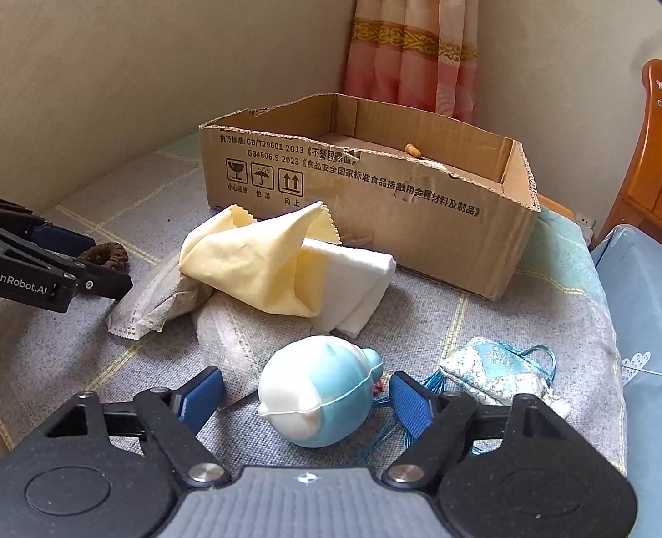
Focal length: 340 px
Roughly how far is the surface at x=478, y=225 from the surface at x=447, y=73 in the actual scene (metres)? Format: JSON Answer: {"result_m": 0.736}
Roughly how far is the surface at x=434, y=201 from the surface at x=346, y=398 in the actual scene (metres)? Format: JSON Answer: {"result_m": 0.135}
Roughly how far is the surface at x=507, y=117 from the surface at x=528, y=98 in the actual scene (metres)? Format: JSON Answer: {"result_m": 0.110}
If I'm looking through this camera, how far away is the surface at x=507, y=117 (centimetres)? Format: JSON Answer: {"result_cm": 98.5}
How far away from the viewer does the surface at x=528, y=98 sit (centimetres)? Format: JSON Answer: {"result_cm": 91.4}
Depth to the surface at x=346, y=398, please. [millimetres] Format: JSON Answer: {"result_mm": 108}
